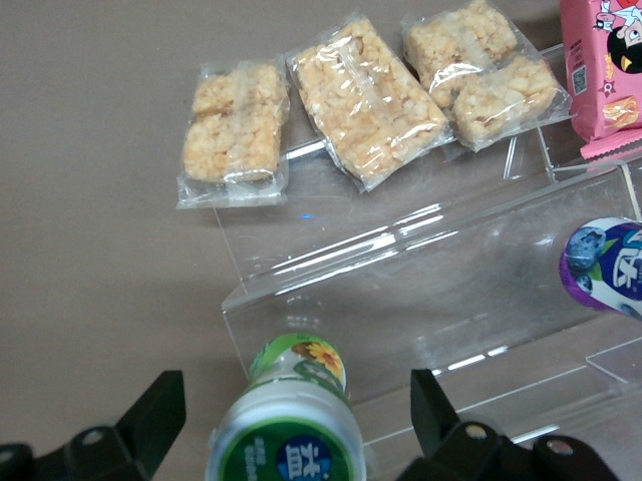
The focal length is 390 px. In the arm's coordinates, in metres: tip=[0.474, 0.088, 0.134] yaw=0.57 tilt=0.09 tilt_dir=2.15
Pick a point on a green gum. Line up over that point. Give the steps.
Green gum: pixel (286, 427)
Spot straight below the gripper: (301, 373)
Error right in the picture: about -0.004 m
Error up in the picture: about -0.006 m
Picture right, in the arm's axes = (cos(yaw), sin(yaw)) = (cos(0.57), sin(0.57)) = (0.842, 0.540)
Picture up, in the arm's axes = (-sin(yaw), cos(yaw)) = (-0.540, 0.842)
Move = error right * picture right + error up * picture up = -0.004 * (0.842, 0.540) + (-0.006) * (-0.540, 0.842) = (0.000, -0.007) m
New position = tip + move = (0.474, 0.088) + (0.000, -0.007) = (0.474, 0.081) m
Length of the move = sqrt(0.000^2 + (-0.007)^2) = 0.007 m
Lined up to begin with (within 0.02 m)? 0.007 < 0.02, so yes
